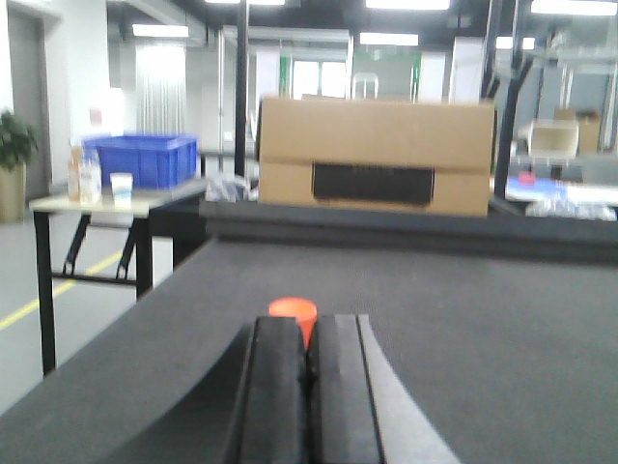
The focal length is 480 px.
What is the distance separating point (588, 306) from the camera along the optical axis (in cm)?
70.4

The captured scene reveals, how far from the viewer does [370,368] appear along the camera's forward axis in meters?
0.091

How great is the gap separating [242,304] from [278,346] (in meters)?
0.573

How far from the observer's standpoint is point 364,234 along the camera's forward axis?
961 mm

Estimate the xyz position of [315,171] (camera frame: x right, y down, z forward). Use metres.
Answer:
(0.028, -0.082, 0.968)

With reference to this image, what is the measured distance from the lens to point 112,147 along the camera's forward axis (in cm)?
158.1

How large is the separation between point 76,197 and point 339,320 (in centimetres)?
156.2

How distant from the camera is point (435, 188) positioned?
0.954 meters

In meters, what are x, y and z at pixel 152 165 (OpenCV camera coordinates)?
(-0.500, -0.156, 1.603)

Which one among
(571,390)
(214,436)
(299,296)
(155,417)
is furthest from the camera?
(299,296)

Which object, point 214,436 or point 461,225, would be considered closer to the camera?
point 214,436

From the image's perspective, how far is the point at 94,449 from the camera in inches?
14.46

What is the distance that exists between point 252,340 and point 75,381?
0.439 m

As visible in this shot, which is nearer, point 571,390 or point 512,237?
point 571,390

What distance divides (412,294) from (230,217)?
1.369ft

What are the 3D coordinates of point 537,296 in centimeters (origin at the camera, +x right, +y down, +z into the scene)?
(35.9, 12.8, 73.8)

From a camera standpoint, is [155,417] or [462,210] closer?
[155,417]

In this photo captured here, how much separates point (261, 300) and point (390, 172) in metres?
0.422

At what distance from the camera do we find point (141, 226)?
4.676 ft

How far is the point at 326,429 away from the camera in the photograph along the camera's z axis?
76 millimetres

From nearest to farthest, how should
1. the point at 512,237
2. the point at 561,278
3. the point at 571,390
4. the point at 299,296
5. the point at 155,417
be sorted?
1. the point at 155,417
2. the point at 571,390
3. the point at 299,296
4. the point at 561,278
5. the point at 512,237

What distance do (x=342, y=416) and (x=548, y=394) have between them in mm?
472

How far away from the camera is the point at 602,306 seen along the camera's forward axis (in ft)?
2.319
